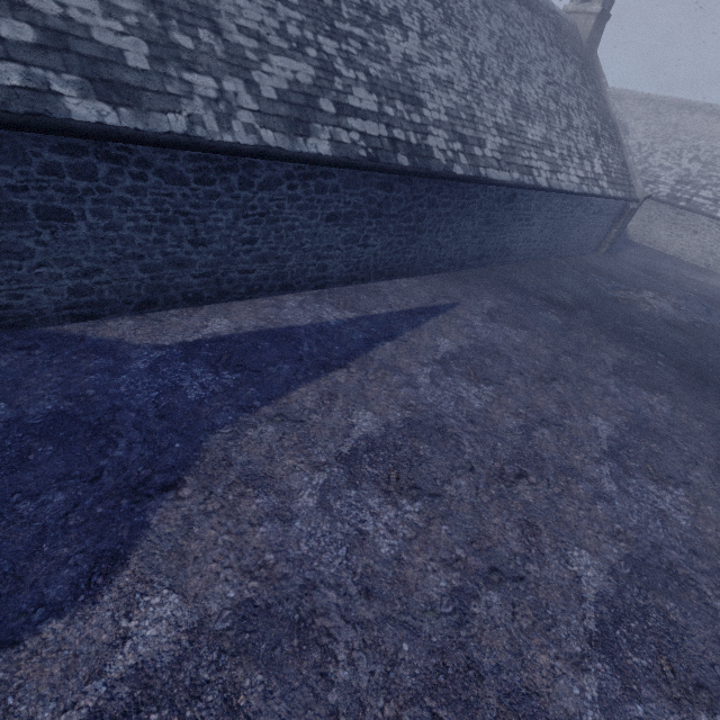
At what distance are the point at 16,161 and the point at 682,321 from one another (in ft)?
60.4

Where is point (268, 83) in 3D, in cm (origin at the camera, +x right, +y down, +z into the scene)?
(-159, -479, 624)

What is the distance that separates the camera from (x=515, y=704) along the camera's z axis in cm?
317

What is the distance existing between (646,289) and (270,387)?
17.6m

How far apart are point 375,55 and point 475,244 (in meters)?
5.97

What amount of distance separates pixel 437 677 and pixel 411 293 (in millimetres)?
8114

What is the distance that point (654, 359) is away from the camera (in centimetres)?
990

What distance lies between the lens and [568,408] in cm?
705

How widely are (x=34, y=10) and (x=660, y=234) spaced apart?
3269 centimetres

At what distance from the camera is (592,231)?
1777 cm

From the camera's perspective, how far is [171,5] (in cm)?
552

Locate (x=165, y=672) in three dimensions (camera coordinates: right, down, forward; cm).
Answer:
(-153, 247, 285)

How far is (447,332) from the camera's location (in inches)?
333

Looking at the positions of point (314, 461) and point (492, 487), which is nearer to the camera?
point (314, 461)

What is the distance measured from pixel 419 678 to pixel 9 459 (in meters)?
4.69

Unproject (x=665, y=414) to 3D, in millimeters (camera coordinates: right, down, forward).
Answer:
(6529, 1166, 7695)

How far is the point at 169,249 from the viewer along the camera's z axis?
20.0 ft

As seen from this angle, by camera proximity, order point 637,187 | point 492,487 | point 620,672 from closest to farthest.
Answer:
point 620,672 → point 492,487 → point 637,187

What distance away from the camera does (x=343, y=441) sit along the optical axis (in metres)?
5.12

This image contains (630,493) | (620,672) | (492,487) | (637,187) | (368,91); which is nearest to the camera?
(620,672)

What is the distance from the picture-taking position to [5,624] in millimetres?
2855

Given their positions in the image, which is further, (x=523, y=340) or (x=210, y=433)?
(x=523, y=340)
